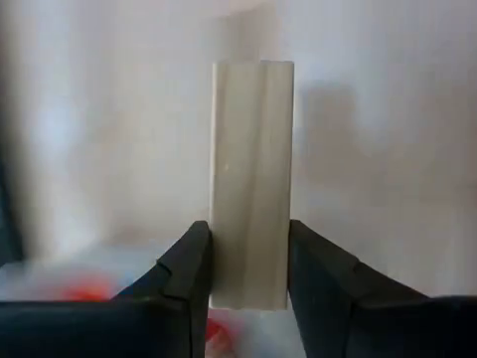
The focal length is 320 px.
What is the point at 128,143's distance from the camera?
202mm

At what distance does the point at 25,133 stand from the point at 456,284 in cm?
28.8

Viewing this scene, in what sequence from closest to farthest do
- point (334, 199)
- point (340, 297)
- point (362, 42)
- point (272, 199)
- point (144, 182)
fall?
1. point (340, 297)
2. point (272, 199)
3. point (362, 42)
4. point (334, 199)
5. point (144, 182)

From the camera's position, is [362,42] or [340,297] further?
[362,42]

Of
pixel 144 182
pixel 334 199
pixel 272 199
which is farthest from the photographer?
pixel 144 182

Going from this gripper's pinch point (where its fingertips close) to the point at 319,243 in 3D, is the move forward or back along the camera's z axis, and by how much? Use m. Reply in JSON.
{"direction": "back", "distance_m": 0.023}

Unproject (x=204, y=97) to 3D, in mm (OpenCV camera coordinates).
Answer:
(-19, -45, 178)

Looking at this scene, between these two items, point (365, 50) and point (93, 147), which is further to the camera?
point (93, 147)

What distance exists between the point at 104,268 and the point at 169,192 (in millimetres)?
71

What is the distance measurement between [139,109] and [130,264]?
0.101 m

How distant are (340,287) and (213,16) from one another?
14.9cm

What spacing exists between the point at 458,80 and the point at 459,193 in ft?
0.160

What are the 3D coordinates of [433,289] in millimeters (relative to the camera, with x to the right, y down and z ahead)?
(95, 54, 163)

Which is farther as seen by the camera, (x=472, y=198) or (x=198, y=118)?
(x=198, y=118)

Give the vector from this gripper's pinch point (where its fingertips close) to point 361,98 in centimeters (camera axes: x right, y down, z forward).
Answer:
(5.4, -5.7, 4.3)

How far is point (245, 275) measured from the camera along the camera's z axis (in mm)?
93

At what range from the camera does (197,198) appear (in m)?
0.195

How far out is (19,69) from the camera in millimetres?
219

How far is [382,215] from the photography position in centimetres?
16.2

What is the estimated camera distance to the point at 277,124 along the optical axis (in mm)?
95

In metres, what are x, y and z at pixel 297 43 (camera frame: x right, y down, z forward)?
(0.028, -0.065, 0.156)

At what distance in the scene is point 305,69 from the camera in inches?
6.20

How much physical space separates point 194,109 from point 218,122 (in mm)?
91

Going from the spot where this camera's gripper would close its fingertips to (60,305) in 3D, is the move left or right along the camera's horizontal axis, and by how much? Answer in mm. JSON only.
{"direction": "left", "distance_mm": 22}

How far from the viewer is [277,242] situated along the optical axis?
94 millimetres

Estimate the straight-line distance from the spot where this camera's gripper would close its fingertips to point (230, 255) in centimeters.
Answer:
1.7

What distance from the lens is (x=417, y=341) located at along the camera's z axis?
0.143ft
